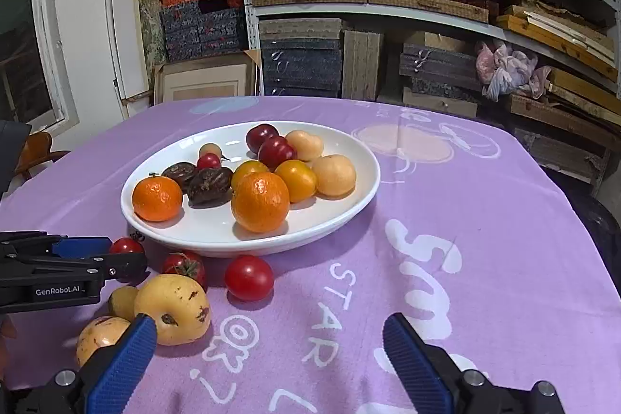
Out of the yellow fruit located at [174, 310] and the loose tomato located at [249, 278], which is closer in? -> yellow fruit
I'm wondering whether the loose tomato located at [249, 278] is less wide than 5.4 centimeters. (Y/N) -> Y
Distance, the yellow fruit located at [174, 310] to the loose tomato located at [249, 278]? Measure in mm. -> 53
